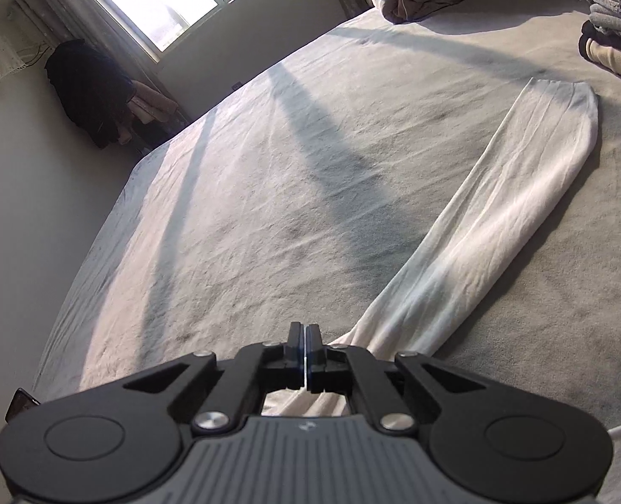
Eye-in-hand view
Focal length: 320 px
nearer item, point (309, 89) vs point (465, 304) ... point (465, 304)
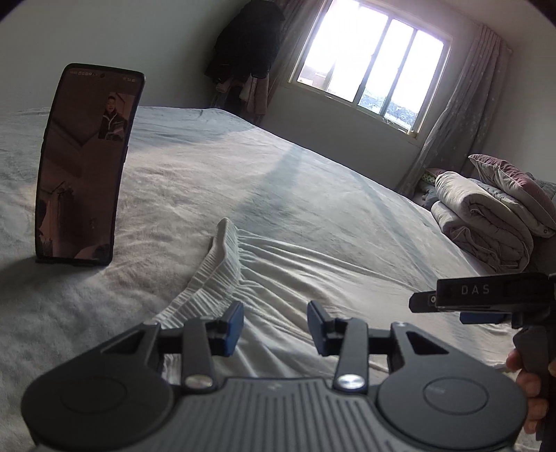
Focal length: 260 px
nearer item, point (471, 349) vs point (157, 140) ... point (471, 349)
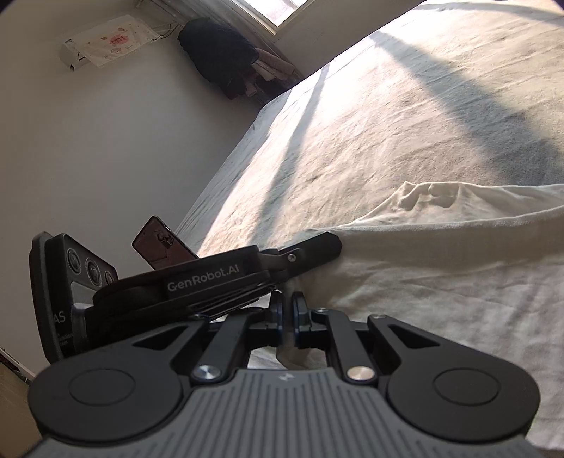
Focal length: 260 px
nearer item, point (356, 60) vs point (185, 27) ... point (356, 60)
